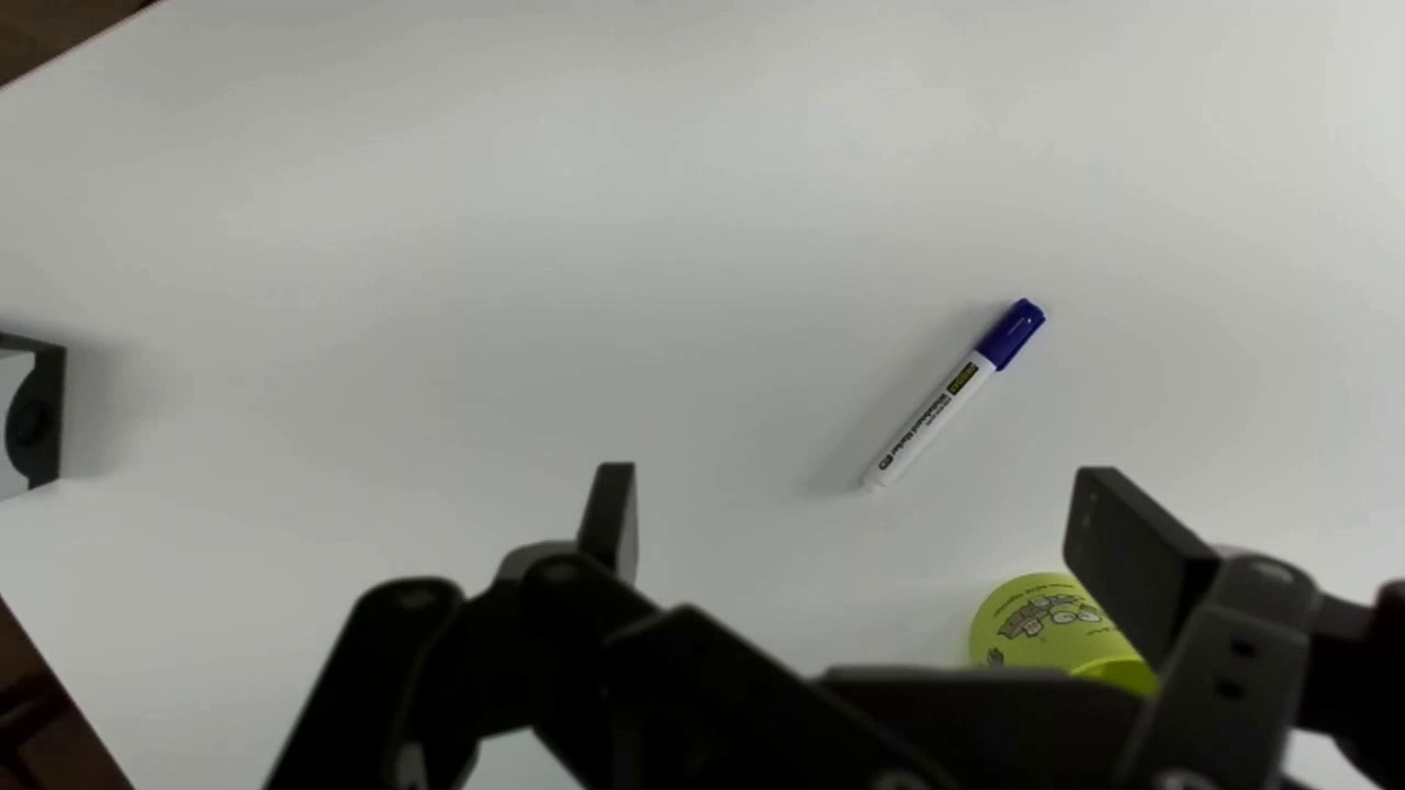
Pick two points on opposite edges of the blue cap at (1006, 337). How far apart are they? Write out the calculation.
Real span ≈ 3.7 cm
Endpoints: (988, 359), (1034, 305)
Span in the image = √((1034 − 988)² + (359 − 305)²) = 71 px
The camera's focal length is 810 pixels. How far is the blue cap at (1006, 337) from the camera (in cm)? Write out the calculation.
Depth = focal length × real span / span in the image = 810 × 3.7 / 71 = 42.2 cm
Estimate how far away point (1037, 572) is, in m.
0.470
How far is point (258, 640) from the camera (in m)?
0.493
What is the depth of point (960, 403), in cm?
43.7
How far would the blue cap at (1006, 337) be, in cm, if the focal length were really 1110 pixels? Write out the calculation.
Depth = focal length × real span / span in the image = 1110 × 3.7 / 71 = 57.8 cm
